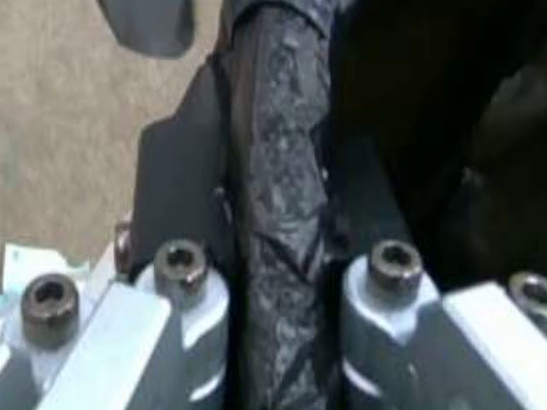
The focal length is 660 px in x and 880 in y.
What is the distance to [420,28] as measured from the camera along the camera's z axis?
188 mm

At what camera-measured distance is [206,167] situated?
11.0cm

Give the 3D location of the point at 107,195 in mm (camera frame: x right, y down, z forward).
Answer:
(-168, -7, 647)

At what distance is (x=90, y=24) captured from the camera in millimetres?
720

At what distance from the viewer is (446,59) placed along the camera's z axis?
0.19 m

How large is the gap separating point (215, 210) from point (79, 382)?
0.04m

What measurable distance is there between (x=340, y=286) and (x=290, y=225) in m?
0.01

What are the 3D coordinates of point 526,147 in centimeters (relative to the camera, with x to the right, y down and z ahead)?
(7.6, -1.4, 20.9)

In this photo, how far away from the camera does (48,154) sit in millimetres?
629

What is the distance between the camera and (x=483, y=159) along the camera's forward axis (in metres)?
0.21

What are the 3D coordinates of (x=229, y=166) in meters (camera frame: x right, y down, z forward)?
(-0.007, -0.005, 0.108)

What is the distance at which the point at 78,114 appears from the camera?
668mm

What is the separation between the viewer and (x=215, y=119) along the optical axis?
11.9 centimetres

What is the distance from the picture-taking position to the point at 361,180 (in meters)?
0.11

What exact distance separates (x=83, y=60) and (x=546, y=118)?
0.58 meters

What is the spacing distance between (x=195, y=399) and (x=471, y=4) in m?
0.13
